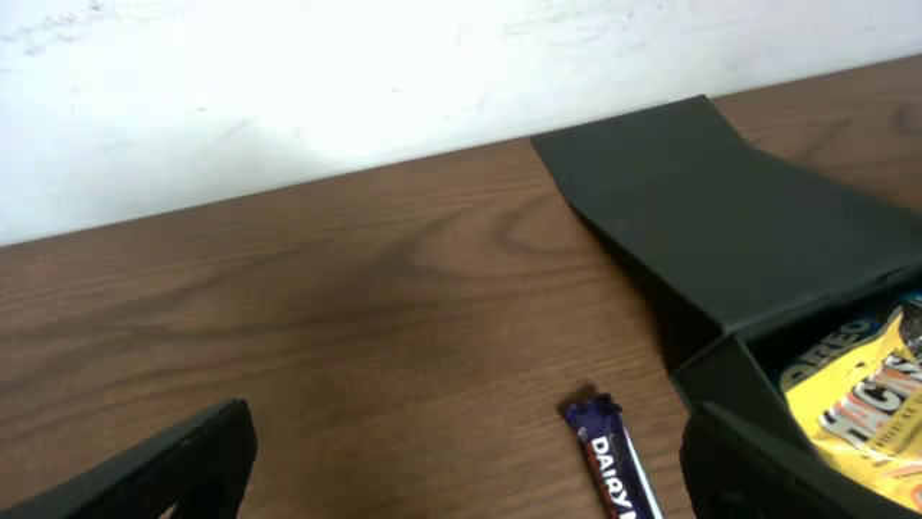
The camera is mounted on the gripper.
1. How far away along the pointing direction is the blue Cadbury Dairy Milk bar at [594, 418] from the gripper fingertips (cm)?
15.2 cm more.
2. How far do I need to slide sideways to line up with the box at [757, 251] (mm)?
It's 214 mm to the right.
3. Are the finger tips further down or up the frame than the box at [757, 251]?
The finger tips are further down in the frame.
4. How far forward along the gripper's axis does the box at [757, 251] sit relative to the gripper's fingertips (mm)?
239 mm in the pointing direction.
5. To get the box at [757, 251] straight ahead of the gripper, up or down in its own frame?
In the gripper's frame, pointing straight at the box at [757, 251] requires the gripper to move down.
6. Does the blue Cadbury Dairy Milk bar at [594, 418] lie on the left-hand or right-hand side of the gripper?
It's right for the blue Cadbury Dairy Milk bar at [594, 418].
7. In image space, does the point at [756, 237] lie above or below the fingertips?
The point at [756, 237] appears above the fingertips in the photo.
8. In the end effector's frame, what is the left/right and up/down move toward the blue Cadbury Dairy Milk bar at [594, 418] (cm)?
Aligning the claw with the blue Cadbury Dairy Milk bar at [594, 418] in the gripper's own frame takes 8.2 cm to the right and 14.9 cm down.
